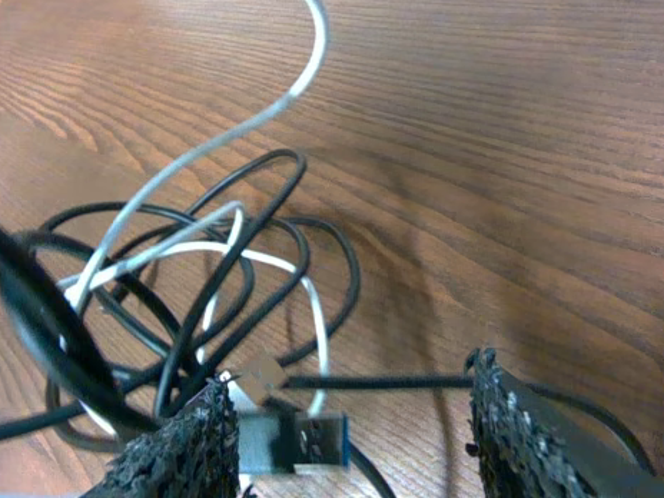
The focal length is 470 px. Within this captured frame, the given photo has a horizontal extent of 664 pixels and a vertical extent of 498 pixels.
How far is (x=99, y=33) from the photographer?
51.2 centimetres

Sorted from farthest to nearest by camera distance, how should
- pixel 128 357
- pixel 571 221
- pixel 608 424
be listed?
pixel 128 357, pixel 571 221, pixel 608 424

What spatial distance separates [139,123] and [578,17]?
0.33 metres

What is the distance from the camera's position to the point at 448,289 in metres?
0.21

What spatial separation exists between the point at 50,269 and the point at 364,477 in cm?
28.9

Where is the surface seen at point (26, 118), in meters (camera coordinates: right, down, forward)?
(-0.324, -0.139, 0.492)

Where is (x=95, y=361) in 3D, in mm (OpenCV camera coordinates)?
(-47, 22, 93)

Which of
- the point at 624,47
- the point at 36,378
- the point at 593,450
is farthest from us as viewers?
the point at 36,378

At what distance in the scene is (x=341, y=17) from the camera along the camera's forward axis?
13.47 inches

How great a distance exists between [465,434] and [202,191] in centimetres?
27.3

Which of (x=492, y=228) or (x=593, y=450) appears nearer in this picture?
(x=593, y=450)

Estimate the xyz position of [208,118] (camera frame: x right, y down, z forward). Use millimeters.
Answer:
(-94, -100, 355)

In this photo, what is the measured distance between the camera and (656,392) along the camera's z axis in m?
0.17

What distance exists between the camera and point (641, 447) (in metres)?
0.16

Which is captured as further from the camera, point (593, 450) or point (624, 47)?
point (624, 47)

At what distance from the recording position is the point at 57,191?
15.72 inches

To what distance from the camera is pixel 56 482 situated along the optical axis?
0.26 meters

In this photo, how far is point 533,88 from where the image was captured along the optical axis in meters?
0.24

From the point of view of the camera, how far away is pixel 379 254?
239 mm

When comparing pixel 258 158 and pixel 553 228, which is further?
pixel 258 158

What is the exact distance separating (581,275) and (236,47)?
0.32 m

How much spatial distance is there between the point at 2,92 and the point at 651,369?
0.68 m

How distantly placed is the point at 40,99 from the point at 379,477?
1.709ft
